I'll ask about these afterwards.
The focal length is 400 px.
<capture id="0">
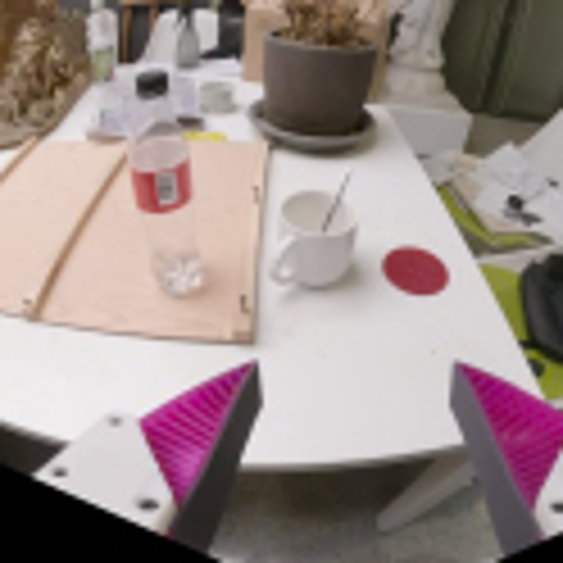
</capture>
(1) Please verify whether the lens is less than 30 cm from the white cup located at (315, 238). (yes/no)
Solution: no
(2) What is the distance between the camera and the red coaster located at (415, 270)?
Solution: roughly 50.1 cm
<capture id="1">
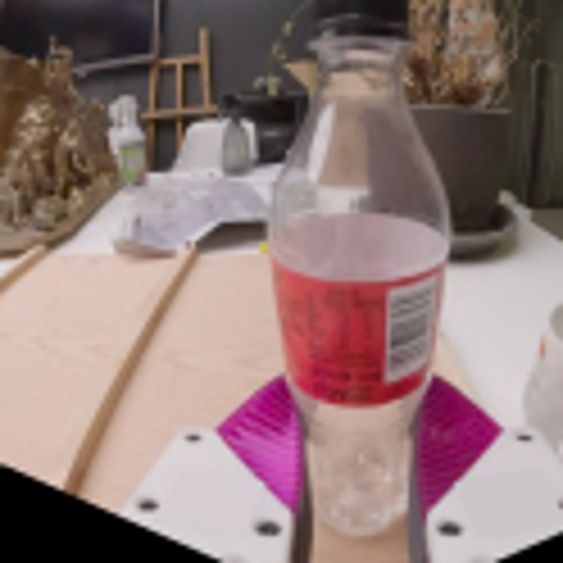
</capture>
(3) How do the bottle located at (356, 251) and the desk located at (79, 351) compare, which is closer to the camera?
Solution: the bottle
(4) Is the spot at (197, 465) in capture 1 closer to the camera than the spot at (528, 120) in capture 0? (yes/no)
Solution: yes
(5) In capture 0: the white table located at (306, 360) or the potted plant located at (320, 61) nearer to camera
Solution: the white table
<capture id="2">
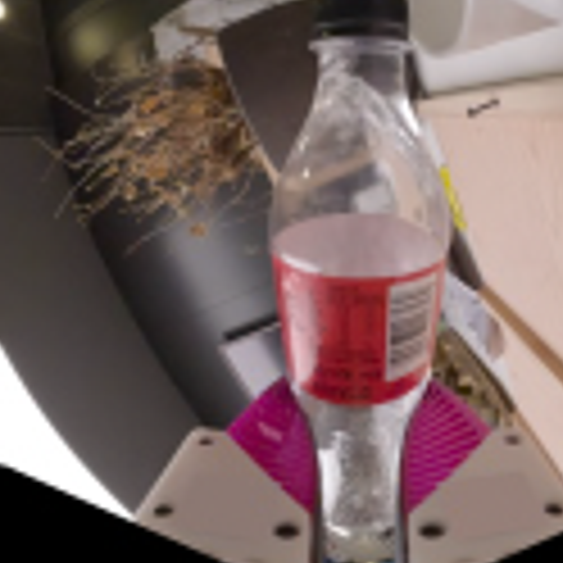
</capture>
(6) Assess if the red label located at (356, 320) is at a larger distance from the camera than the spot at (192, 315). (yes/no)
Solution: no
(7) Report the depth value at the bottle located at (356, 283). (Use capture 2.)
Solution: roughly 9.1 cm
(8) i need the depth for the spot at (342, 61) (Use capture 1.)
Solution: roughly 8.1 cm
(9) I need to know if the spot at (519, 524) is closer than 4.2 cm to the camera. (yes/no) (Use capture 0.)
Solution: no
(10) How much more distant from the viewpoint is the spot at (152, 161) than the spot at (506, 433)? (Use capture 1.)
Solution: roughly 241.8 cm
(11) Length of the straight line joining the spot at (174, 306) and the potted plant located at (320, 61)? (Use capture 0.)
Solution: roughly 46.8 cm
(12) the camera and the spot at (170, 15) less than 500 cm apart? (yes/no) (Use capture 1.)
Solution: yes
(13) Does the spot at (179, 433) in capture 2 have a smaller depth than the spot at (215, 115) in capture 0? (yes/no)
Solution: no
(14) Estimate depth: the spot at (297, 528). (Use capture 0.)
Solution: roughly 105.1 cm
